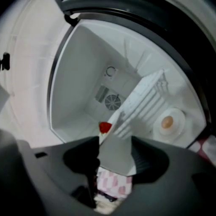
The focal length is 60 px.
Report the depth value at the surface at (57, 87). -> 144 millimetres
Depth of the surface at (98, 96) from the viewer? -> 329 millimetres
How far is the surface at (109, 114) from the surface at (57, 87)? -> 265 millimetres
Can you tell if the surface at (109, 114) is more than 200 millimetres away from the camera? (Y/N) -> Y
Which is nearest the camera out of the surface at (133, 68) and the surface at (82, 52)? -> the surface at (82, 52)
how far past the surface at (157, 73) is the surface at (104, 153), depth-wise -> 165 millimetres
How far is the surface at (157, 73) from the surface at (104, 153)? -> 349 millimetres
